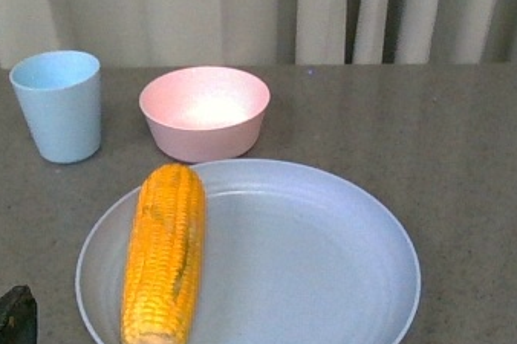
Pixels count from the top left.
<question>Taking the corn as the reference point, is the plate located at 308,297 to the right or to the left in the picture?</question>
<answer>right</answer>
<question>Would the gripper fingertips undershoot the plate located at 308,297 given a forward move of 60cm? (yes/no)</question>
<answer>No</answer>
